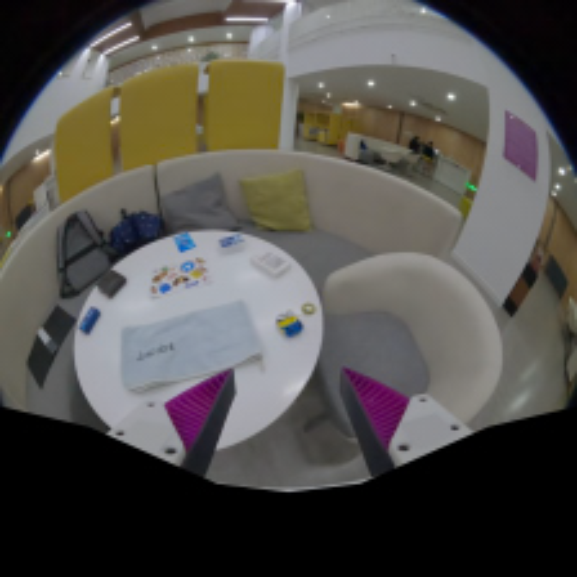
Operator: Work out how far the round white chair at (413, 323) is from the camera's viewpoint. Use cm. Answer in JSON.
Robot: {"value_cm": 85.6}
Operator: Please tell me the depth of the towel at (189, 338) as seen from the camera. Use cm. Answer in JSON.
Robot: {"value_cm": 51.0}
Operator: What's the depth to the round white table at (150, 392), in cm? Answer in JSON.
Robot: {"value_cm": 40.2}
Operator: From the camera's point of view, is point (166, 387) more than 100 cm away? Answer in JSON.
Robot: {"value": false}
